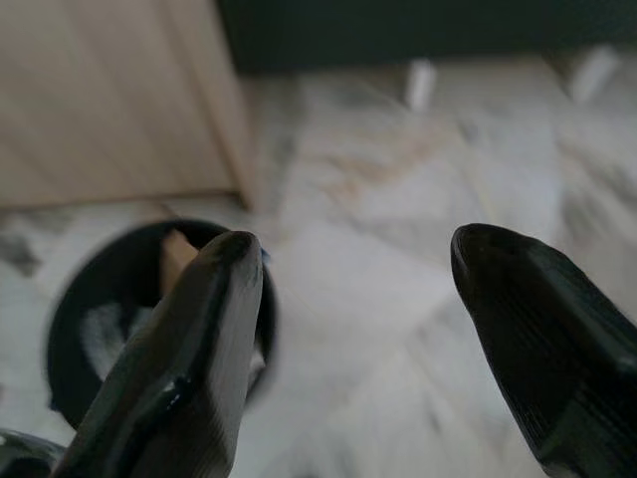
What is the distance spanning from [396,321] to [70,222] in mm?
710

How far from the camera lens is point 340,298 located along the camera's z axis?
2.575 ft

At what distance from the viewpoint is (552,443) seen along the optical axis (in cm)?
6.7

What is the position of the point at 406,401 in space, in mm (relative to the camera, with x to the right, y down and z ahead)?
(153, 282, 687)

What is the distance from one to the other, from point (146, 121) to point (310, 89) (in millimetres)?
448

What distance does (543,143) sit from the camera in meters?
0.85

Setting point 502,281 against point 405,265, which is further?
point 405,265

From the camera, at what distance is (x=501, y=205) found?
821 mm

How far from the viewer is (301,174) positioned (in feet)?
2.86

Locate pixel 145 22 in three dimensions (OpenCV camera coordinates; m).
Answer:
(-0.189, -0.237, 0.456)

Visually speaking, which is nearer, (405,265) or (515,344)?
(515,344)

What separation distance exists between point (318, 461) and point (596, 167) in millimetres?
780

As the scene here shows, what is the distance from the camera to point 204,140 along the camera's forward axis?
0.67 metres

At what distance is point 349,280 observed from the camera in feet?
2.61

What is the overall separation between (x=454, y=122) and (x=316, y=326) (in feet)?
1.73

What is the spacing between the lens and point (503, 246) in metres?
0.08

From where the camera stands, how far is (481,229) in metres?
0.09

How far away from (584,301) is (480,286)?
0.079ft

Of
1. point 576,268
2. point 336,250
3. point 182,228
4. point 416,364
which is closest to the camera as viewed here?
point 576,268

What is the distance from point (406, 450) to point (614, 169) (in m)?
0.69

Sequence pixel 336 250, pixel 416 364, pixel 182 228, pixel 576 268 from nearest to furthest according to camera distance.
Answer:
1. pixel 576 268
2. pixel 182 228
3. pixel 416 364
4. pixel 336 250

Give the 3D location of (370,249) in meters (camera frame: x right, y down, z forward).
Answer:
(0.109, 0.029, 0.812)
